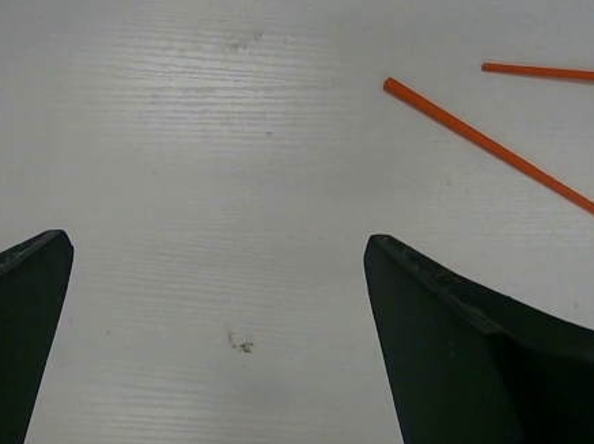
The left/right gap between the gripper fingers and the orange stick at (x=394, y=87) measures 0.102 m to the right.
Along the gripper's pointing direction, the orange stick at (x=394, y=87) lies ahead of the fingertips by 0.170 m.
